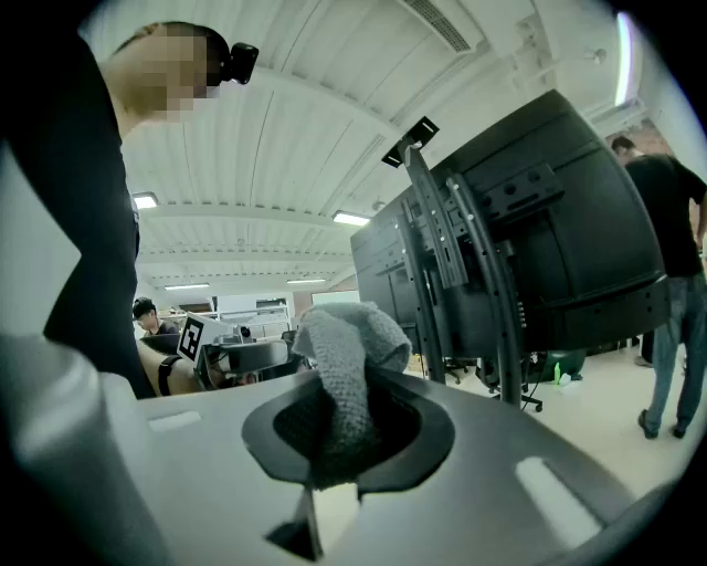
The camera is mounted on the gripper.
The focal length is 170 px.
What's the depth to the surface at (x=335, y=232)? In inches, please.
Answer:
I'd estimate 132.1 in.
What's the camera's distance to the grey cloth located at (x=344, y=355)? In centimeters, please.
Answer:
I'd estimate 8.4 cm.
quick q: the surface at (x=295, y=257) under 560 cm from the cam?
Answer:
Yes.
